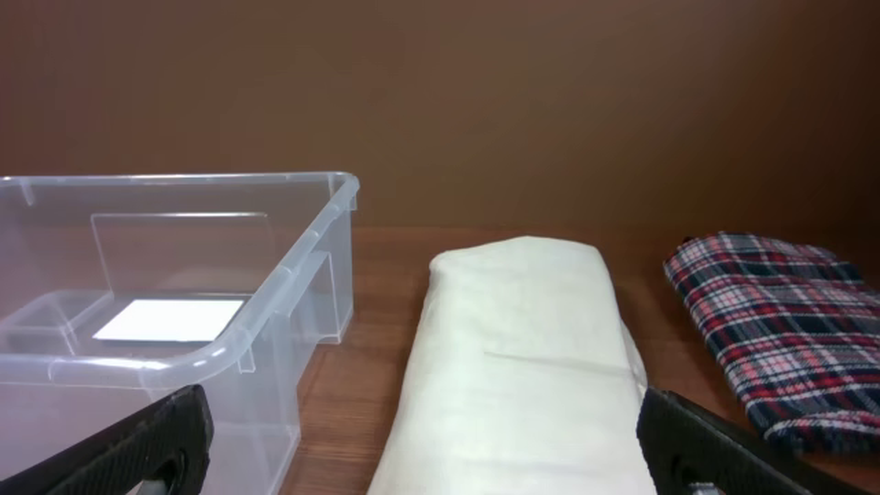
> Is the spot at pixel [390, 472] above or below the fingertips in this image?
Below.
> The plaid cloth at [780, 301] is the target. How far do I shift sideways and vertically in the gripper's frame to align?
0.285 m right, 0.124 m down.
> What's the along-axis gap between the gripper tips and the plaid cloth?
0.246 m.
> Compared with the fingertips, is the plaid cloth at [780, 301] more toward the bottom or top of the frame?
Top.
